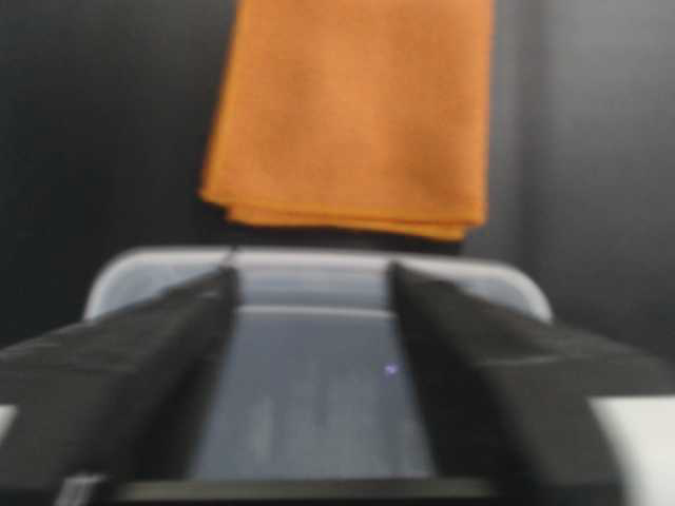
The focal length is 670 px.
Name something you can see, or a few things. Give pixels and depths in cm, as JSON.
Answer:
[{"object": "towel", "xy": [354, 117], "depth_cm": 37.1}]

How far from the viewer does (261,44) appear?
0.385 meters

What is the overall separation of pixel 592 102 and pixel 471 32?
0.085m

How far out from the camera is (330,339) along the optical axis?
366mm

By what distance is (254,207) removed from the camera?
362mm

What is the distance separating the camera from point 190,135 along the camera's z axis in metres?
0.384

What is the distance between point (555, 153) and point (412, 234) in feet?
0.324

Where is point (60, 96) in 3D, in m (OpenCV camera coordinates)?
(-0.155, -0.089, 0.392)

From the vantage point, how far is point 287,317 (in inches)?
14.52

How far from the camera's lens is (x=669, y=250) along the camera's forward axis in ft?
1.228

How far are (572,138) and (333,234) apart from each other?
0.151 meters

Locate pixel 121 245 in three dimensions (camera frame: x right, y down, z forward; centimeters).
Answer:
(-11.2, -0.2, 36.8)

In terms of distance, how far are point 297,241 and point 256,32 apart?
0.125 metres

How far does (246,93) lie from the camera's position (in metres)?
0.376

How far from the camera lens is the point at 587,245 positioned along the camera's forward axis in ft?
1.225
